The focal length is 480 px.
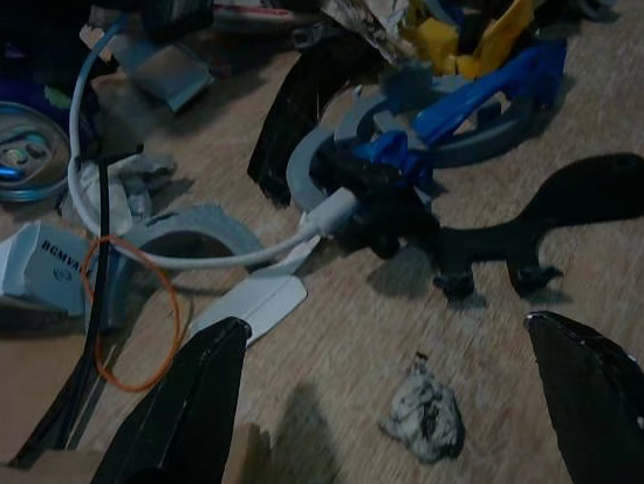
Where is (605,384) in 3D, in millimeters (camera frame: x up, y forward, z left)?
(-23, 75, -46)

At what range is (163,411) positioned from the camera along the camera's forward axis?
0.07 m

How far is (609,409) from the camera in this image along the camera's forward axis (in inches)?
2.93

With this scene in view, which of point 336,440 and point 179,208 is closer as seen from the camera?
point 336,440

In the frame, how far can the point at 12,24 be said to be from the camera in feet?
0.69

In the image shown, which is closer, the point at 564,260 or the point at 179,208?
the point at 564,260

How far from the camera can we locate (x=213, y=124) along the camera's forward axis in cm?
25.3

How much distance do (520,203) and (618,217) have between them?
0.03 meters

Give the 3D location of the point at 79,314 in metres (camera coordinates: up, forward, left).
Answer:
(-0.025, 0.168, 0.084)

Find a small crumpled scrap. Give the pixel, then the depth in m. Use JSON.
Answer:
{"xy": [423, 408], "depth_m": 0.125}

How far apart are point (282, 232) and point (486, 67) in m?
0.12

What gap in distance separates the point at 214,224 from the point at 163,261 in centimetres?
2.4

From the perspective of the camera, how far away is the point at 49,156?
22.7 centimetres

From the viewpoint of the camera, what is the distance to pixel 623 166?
158 mm

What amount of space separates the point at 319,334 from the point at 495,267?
0.06m

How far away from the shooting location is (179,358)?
8.4 cm

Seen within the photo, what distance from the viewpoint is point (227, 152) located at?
23.4cm

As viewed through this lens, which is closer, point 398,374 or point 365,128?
point 398,374
